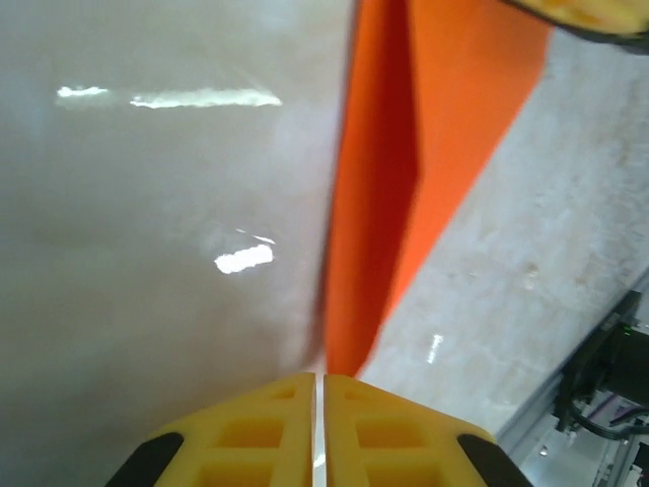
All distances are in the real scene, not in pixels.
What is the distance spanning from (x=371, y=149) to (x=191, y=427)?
6.8 cm

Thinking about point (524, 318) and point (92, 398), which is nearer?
point (92, 398)

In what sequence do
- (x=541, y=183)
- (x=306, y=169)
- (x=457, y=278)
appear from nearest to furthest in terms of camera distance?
1. (x=306, y=169)
2. (x=457, y=278)
3. (x=541, y=183)

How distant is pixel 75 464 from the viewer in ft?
0.225

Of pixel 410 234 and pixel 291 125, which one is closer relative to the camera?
pixel 291 125

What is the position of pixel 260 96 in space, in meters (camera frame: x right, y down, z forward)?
(-0.011, -0.027, 0.073)

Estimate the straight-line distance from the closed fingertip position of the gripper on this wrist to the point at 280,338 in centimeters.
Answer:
1.6

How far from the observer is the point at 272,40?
0.232ft

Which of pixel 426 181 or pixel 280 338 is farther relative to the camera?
pixel 426 181

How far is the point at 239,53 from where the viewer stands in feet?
0.222

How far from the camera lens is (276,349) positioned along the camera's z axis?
94 mm

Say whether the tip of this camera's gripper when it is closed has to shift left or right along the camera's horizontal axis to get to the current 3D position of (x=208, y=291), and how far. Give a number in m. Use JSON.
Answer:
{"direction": "left", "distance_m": 0.022}

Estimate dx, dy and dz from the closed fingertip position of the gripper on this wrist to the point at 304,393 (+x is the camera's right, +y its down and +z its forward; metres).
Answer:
(-0.003, -0.005, -0.015)

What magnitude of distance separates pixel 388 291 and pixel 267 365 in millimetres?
36

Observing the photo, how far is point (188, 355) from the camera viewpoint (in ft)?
0.257

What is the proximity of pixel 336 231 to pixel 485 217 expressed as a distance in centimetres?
7.8

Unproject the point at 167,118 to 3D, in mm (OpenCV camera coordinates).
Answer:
(-24, -20, 63)

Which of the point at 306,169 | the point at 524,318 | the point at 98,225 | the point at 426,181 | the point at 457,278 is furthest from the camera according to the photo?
the point at 524,318

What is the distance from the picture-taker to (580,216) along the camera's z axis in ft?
0.741

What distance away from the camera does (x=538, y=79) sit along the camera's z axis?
0.475 feet

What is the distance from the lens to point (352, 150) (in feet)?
0.296

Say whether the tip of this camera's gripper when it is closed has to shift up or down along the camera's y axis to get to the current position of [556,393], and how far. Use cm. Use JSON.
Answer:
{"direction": "down", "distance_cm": 8.4}

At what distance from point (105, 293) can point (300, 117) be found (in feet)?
0.158

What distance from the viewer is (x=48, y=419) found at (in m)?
0.064

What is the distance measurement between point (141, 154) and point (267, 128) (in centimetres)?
2.4

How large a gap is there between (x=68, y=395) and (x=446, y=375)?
0.457ft

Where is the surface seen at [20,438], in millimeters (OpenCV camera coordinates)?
(-46, 30, 62)
